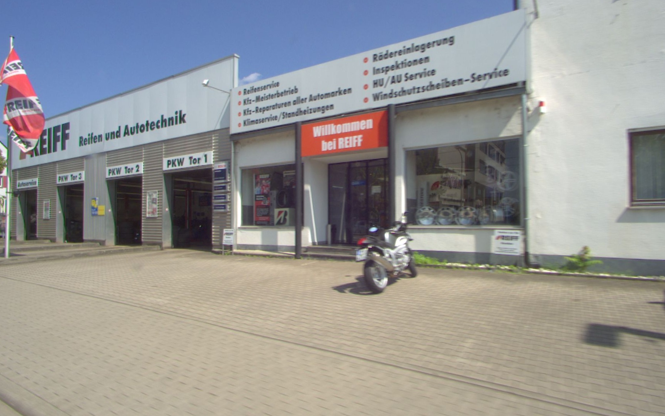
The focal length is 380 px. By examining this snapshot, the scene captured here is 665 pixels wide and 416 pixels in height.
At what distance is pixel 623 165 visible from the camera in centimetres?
757

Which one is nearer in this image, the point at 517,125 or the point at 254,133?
the point at 517,125

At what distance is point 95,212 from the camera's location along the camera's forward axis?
18229mm

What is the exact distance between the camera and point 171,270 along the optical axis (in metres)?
9.40

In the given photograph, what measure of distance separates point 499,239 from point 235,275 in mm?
5848

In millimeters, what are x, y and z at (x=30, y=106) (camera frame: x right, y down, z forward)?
(-9054, -2914, 11266)

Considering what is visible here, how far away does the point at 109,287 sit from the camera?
743 cm

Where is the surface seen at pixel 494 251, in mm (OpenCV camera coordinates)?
(3710, 964, 8722)

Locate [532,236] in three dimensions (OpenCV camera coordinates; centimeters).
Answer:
(434, 60, 831)

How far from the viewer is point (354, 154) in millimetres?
10842

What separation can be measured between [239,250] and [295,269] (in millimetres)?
4182

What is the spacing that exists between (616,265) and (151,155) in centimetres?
1605

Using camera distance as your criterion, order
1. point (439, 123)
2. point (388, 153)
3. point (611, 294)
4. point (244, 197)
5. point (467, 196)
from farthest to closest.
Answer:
point (467, 196) → point (244, 197) → point (388, 153) → point (439, 123) → point (611, 294)

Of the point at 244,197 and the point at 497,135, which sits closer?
the point at 497,135

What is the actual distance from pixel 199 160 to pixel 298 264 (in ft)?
22.2

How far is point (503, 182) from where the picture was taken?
9119 mm

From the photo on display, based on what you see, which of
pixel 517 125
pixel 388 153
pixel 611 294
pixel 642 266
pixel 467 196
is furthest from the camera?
pixel 467 196

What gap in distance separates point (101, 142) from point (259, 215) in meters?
10.3

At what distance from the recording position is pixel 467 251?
29.8ft

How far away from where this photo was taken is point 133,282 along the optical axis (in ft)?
25.8

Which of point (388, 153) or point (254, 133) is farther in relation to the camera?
point (254, 133)

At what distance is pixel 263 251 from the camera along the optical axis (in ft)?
39.3

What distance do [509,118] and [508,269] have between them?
3271mm
